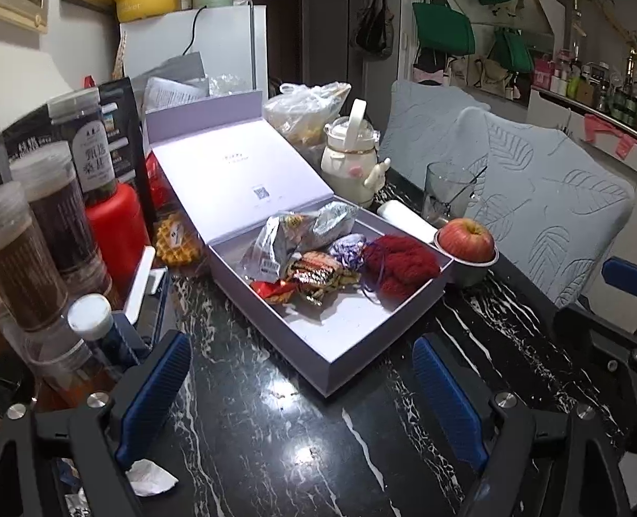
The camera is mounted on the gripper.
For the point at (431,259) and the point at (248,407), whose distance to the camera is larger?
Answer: the point at (431,259)
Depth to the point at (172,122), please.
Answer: 44.6 cm
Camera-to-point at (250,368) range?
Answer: 31.4 cm
